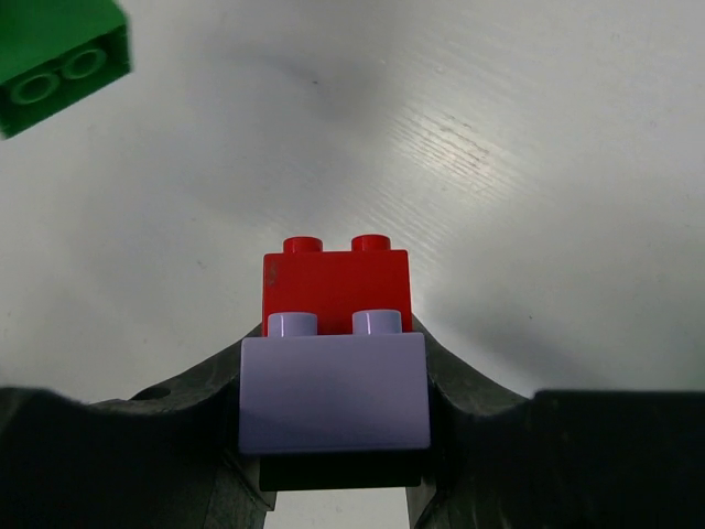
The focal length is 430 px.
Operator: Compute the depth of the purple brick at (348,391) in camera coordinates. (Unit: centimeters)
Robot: approx. 8.3 cm
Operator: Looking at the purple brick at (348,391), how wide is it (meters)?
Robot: approx. 0.022 m
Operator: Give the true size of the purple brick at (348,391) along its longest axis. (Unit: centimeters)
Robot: approx. 3.5 cm
